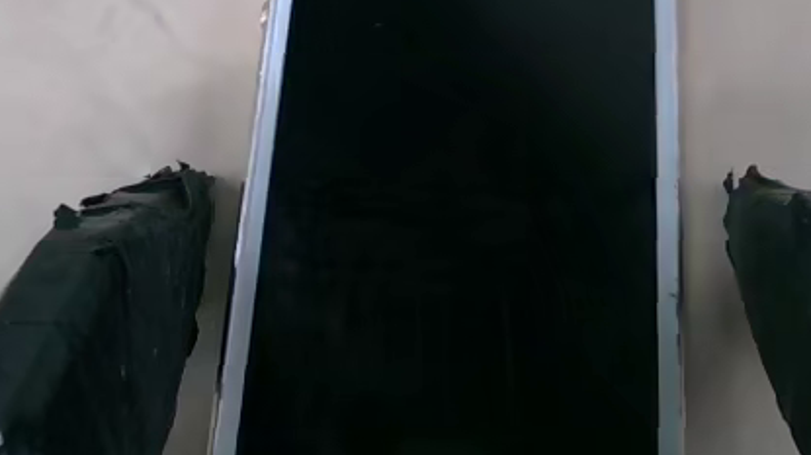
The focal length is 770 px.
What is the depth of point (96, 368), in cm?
6.4
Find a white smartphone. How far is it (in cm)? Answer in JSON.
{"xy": [450, 418], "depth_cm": 8.9}
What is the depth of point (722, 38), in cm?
11.2
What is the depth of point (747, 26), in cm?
11.3
